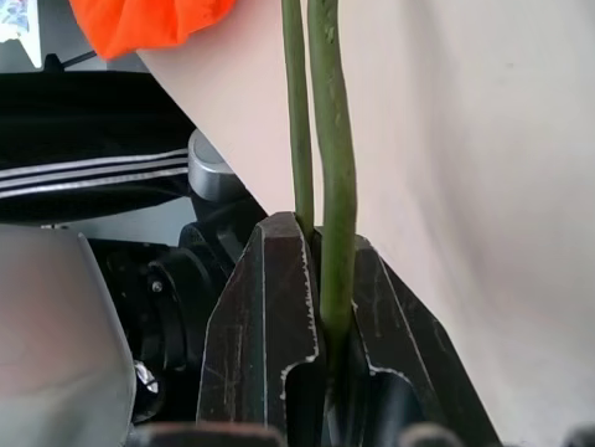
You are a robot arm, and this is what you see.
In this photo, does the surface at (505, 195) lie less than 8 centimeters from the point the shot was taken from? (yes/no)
No.

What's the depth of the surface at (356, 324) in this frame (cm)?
About 6.5 centimeters.

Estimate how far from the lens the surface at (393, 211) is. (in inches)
About 5.7 inches.

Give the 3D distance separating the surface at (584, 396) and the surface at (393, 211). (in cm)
About 6.3 centimeters.

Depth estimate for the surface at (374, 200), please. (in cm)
About 15.0 centimeters.

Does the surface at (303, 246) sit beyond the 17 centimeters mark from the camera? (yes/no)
No.

